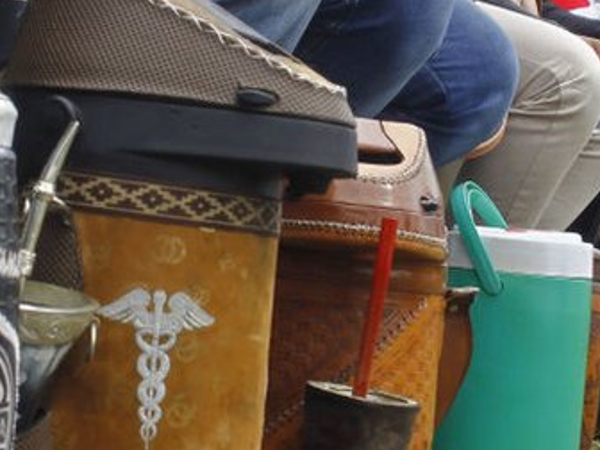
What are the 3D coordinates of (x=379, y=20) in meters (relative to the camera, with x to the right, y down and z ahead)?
(0.11, -0.29, 2.11)

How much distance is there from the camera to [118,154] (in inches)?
51.2

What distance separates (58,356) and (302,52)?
108cm

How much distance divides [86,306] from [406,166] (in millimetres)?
740

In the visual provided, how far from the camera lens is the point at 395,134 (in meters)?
1.92

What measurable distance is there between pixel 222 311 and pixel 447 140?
1.38m

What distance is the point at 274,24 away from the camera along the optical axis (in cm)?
181

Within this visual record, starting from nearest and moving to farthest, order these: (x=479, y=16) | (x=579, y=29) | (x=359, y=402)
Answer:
(x=359, y=402), (x=479, y=16), (x=579, y=29)

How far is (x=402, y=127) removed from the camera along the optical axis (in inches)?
76.7

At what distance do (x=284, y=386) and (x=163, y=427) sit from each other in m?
0.46

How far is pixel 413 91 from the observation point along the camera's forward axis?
2597mm

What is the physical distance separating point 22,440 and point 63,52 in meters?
0.35

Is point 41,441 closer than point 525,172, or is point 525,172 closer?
point 41,441

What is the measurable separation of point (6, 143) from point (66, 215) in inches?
11.3

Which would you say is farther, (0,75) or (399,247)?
(399,247)

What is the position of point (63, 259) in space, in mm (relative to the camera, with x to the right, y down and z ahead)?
(-206, 30, 1289)

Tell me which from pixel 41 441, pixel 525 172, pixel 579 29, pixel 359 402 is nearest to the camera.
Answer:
pixel 41 441

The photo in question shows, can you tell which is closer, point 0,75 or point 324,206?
point 0,75

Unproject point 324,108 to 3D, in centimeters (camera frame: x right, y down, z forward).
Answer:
(2, -11, 137)

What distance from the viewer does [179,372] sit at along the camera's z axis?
1.33m

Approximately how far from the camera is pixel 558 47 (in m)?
3.13

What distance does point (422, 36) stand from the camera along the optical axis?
215cm

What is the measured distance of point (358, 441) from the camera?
5.47 feet
